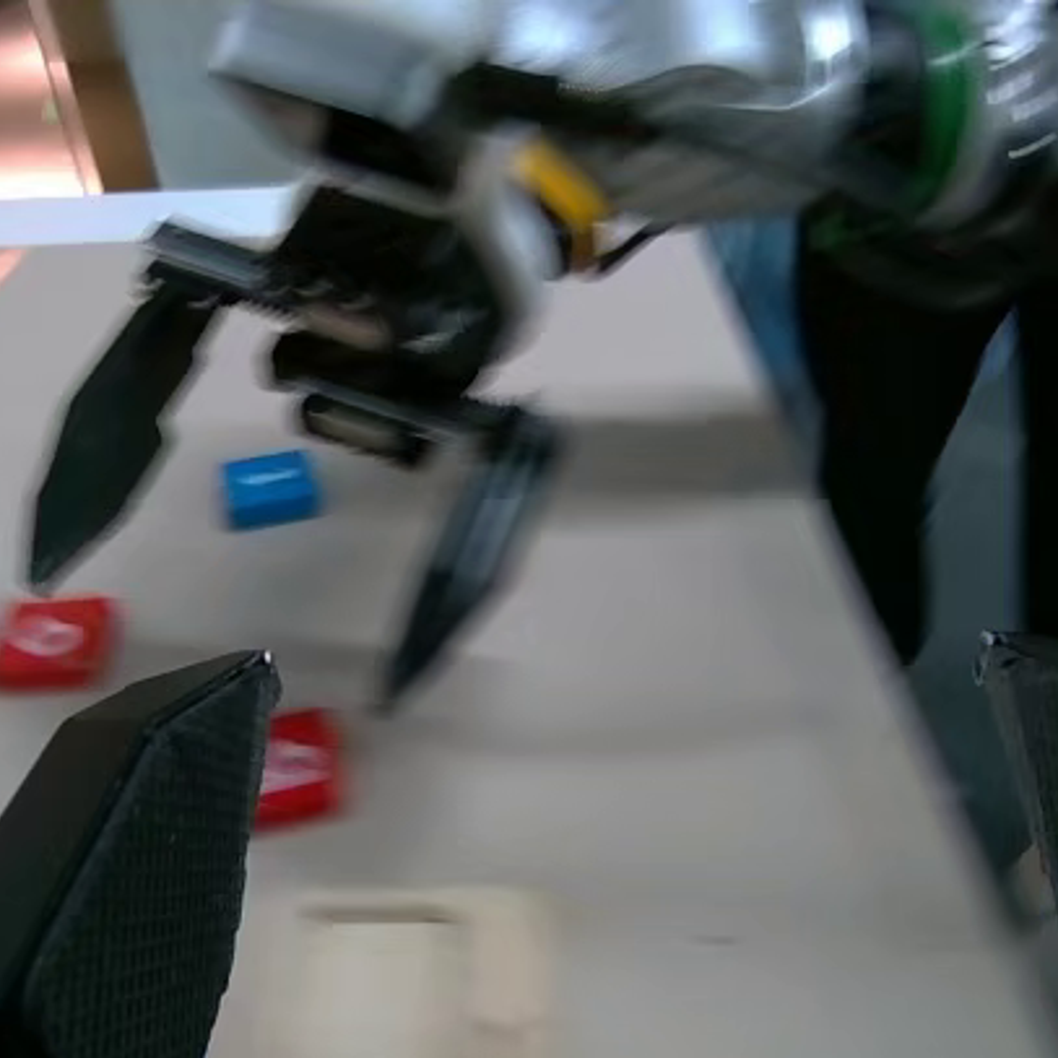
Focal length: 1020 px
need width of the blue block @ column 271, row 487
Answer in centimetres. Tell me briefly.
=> Looks like 2.9 cm.
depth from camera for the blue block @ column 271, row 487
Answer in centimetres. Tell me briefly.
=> About 32.7 cm.
